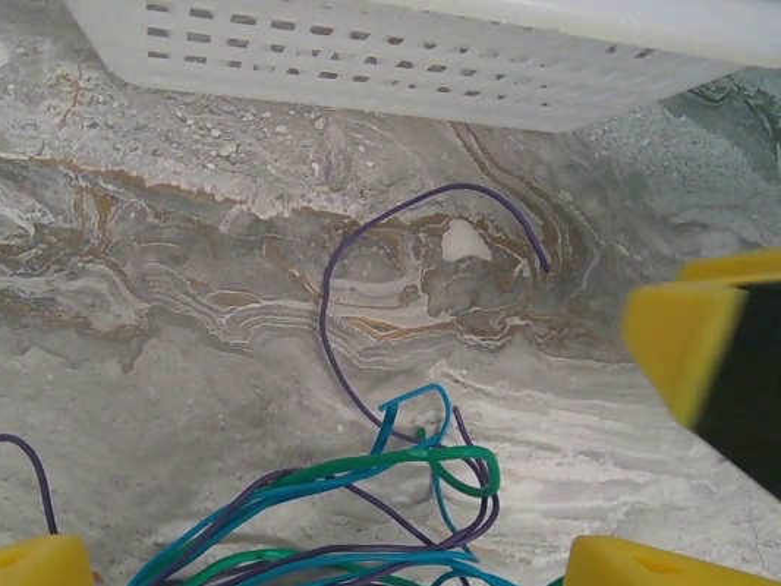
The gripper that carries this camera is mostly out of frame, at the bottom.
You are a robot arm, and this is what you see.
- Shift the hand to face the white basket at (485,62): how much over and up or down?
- right: 50 millimetres, then up: 77 millimetres
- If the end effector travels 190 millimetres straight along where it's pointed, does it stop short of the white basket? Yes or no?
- no
